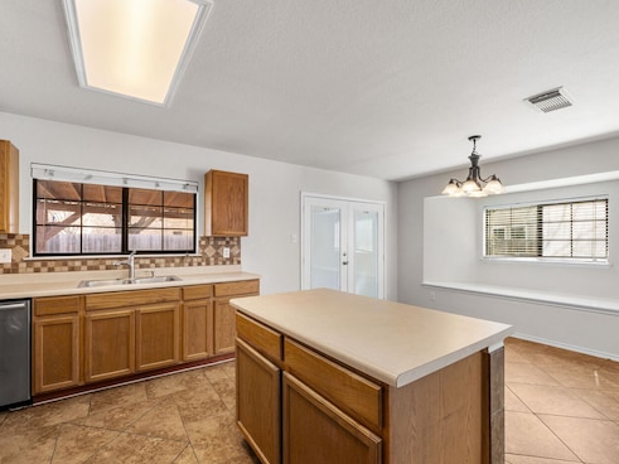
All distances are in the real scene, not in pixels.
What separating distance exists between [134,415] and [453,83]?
131 inches

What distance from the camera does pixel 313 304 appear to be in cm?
181

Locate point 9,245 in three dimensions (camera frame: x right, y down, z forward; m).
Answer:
(-2.65, 0.12, 2.65)

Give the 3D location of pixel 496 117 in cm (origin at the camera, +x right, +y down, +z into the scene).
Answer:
(166, -101, 275)

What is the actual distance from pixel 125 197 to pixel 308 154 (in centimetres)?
216

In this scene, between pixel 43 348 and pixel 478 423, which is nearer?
pixel 478 423

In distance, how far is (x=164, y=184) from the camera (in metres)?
3.43

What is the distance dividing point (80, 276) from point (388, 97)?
3.26 meters

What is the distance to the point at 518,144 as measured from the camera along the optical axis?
11.4ft

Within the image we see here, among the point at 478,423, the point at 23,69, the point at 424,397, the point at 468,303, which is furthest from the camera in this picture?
the point at 468,303

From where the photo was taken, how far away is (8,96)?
237cm

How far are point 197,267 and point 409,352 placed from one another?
3.05m

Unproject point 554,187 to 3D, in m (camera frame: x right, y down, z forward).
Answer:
(3.37, -0.61, 4.24)

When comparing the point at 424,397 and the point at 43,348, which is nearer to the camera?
the point at 424,397

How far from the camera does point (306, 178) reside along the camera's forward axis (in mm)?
4556

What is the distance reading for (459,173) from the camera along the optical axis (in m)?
4.62

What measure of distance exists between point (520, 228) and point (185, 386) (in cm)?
501

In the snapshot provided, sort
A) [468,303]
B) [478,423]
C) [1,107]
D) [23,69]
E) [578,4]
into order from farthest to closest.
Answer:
[468,303], [1,107], [23,69], [578,4], [478,423]

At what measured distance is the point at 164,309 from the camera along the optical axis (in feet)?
9.28

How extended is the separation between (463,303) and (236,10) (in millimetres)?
4650

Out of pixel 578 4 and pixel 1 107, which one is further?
pixel 1 107

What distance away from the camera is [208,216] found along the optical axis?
11.5 feet

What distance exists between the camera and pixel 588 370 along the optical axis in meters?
3.04
